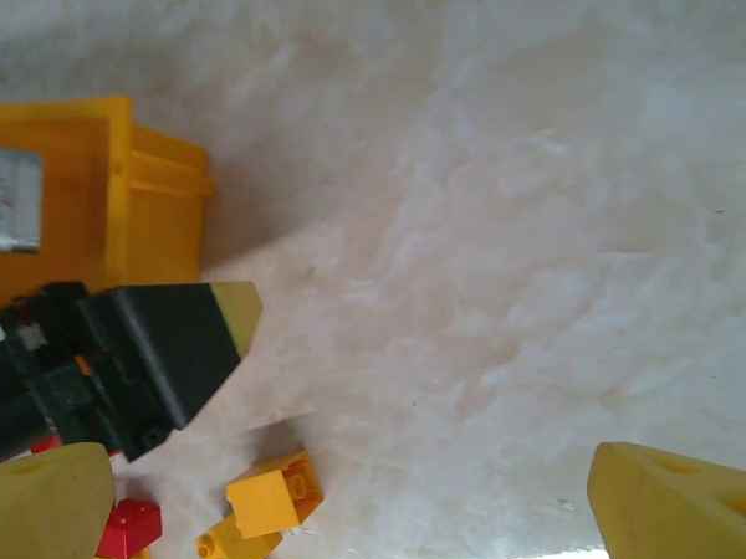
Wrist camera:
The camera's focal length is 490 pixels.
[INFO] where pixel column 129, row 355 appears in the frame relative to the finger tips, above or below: Above.
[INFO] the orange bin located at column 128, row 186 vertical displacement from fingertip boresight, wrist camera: Up by 0.4 inches.
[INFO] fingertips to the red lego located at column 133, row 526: Left by 5.4 inches, down by 7.9 inches, forward by 5.6 inches.
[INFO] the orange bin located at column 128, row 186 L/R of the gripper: Left.
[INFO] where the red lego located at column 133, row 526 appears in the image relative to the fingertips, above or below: Below.
